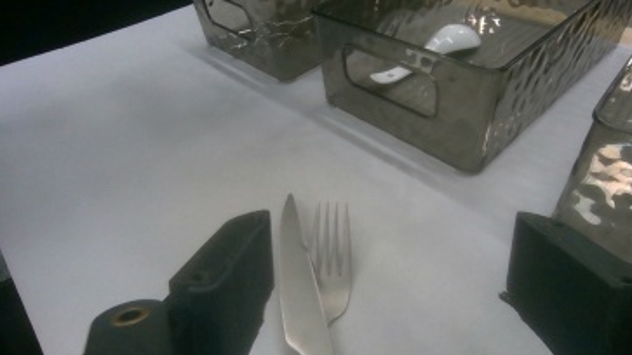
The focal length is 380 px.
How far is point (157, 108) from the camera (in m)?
0.339
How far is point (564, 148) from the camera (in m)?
0.268
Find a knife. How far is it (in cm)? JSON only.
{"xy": [303, 319], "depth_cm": 18.3}
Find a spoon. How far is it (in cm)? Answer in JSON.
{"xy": [455, 39], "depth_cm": 35.6}
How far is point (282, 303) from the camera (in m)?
0.190
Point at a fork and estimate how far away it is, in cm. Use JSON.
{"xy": [329, 247], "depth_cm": 22.2}
